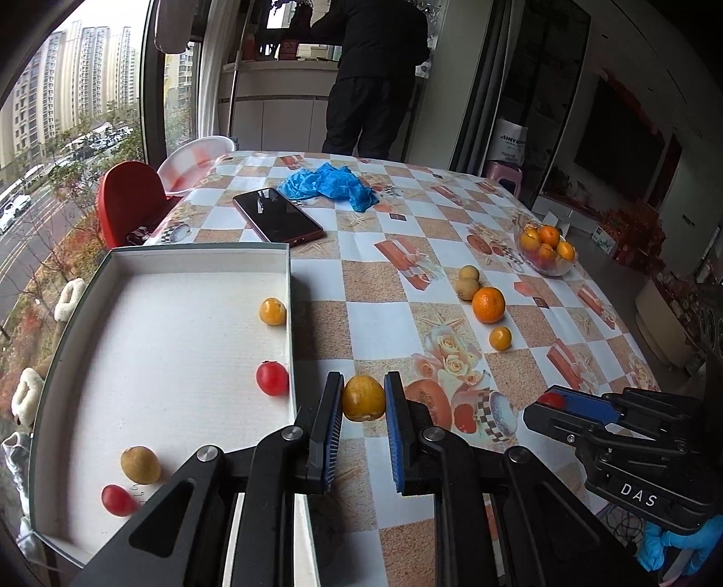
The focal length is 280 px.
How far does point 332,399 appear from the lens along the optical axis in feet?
0.33

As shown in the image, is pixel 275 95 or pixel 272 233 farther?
pixel 275 95

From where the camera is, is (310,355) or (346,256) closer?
(310,355)

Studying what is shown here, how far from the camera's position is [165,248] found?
226mm

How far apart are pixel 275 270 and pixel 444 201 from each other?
38.2 cm

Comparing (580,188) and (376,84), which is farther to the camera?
(580,188)

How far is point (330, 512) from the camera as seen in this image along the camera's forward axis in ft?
0.45

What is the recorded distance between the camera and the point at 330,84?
45.48 inches

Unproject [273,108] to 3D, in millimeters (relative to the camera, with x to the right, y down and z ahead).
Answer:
(-509, -1122, 1203)

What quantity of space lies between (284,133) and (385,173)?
1169 mm

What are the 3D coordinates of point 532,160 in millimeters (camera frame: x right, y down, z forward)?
(1411, -1254, 1788)

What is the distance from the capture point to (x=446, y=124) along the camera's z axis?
130.8cm

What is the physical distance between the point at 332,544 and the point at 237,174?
572 millimetres

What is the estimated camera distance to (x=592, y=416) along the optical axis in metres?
0.12

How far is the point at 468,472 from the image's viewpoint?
0.202ft

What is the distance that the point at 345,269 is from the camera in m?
0.30

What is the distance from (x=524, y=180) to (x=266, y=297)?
2.47 m

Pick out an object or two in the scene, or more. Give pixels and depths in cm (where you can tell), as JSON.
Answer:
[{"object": "small yellow fruit", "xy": [363, 398], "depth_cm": 11.1}, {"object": "brownish fruit", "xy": [139, 463]}]
